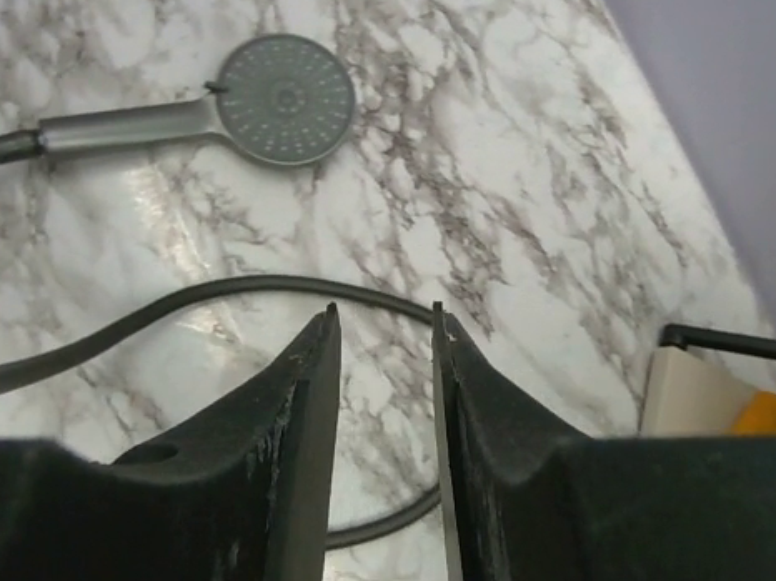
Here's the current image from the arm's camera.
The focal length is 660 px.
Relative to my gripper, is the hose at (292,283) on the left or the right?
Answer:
left
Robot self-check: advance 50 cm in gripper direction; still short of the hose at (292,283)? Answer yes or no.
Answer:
no
